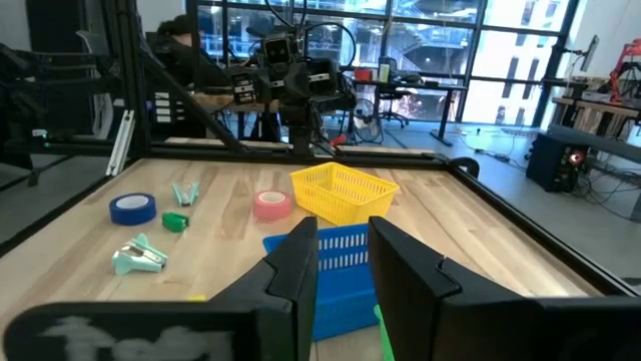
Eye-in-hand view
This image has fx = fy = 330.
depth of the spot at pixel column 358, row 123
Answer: 3870 mm.
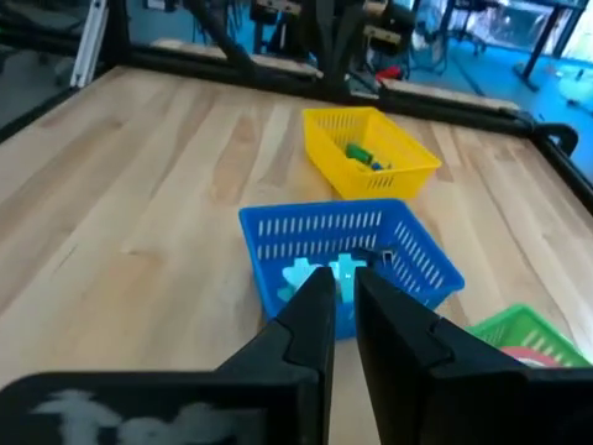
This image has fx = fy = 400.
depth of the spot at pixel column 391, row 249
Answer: 370 mm.
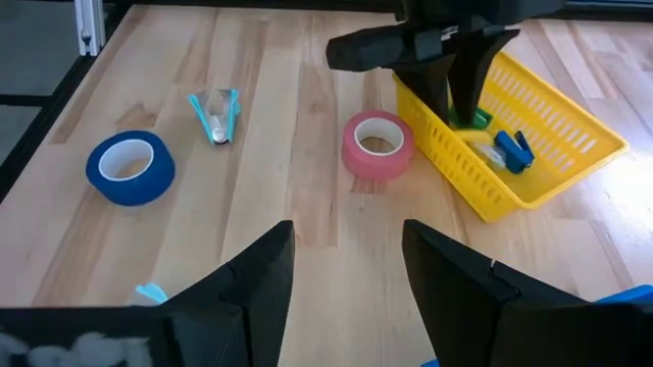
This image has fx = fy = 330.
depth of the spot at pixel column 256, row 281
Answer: 67 mm.
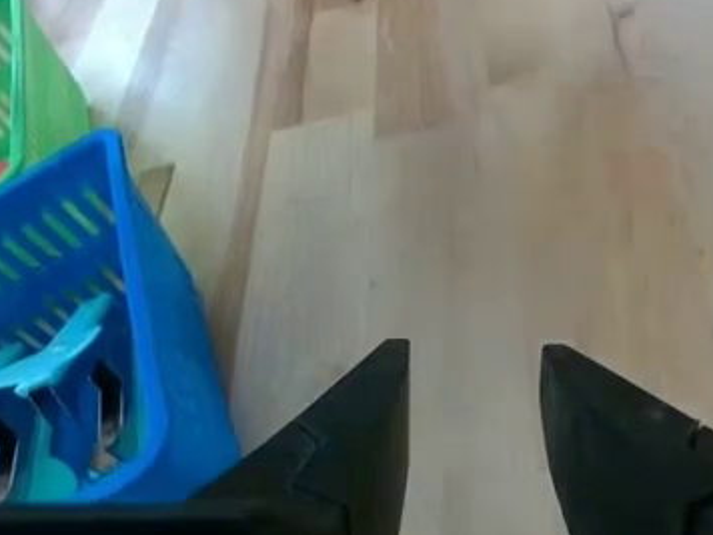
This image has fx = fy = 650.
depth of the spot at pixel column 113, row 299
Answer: 207 mm.
